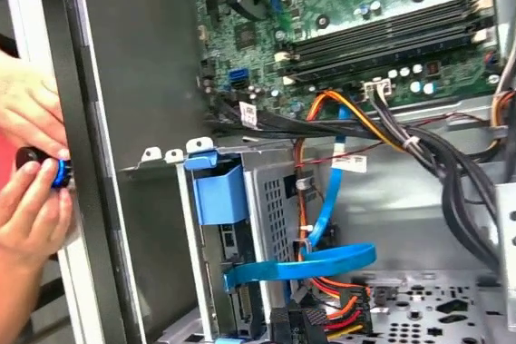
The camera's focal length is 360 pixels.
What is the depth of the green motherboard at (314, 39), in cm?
30.2
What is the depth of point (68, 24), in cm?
20.1
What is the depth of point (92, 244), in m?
0.215
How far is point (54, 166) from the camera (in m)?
0.420
